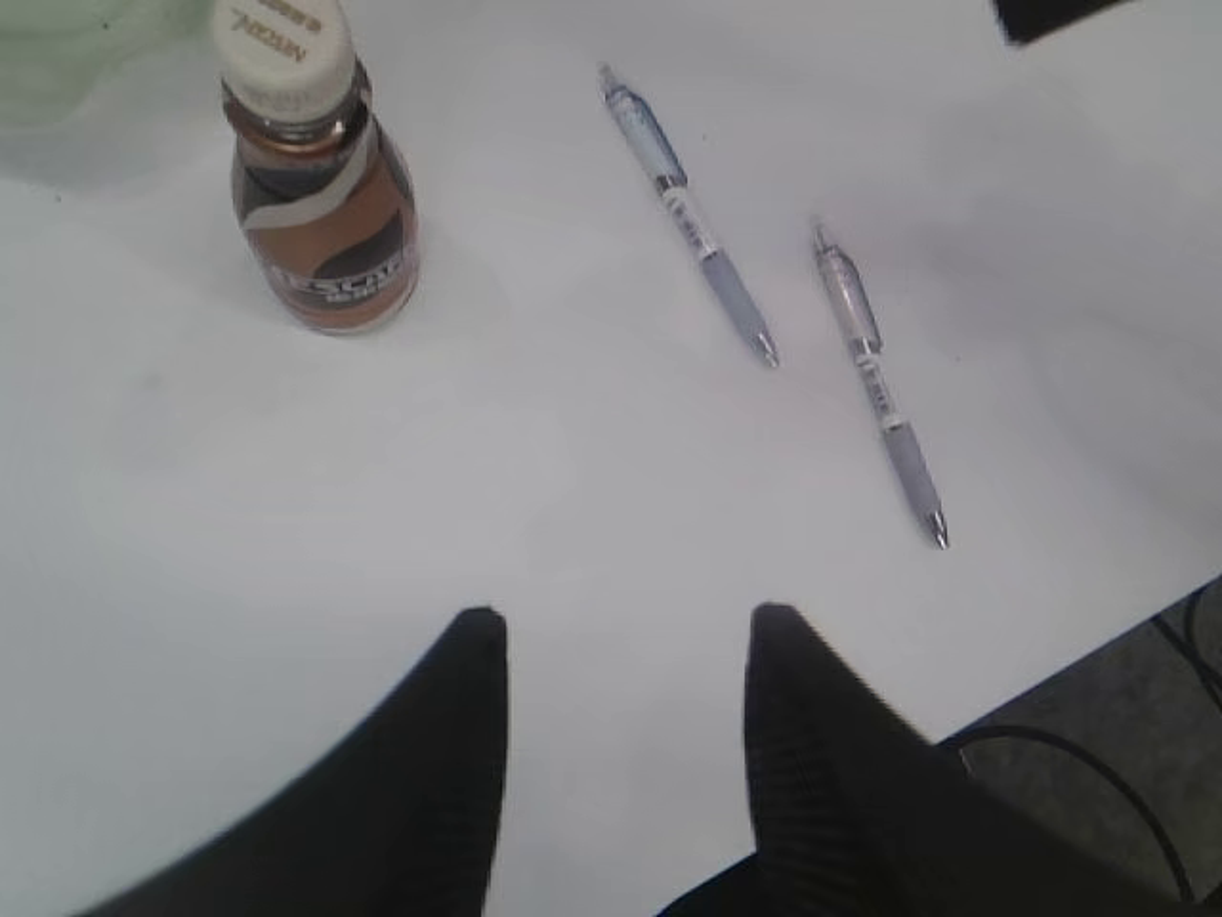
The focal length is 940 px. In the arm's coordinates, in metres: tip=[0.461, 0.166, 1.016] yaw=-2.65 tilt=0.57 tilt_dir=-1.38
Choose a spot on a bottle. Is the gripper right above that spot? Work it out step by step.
Bottle: at (325, 201)
Going straight down, the gripper lands at: (498, 619)
Error right in the picture ≈ -0.061 m
Error up in the picture ≈ 0.123 m
Picture right, in the arm's axes = (cos(yaw), sin(yaw)) = (cos(-2.65), sin(-2.65)) = (-0.882, -0.472)
Picture up, in the arm's axes = (-sin(yaw), cos(yaw)) = (0.472, -0.882)
Move = error right × picture right + error up × picture up = -0.061 × (-0.882, -0.472) + 0.123 × (0.472, -0.882) = (0.112, -0.080) m
New position = tip + move = (0.461, 0.166) + (0.112, -0.080) = (0.573, 0.086) m
Length of the move = √(0.112² + (-0.080)²) = 0.138 m
Lined up (within 0.02 m)? 0.138 ≥ 0.02, so no
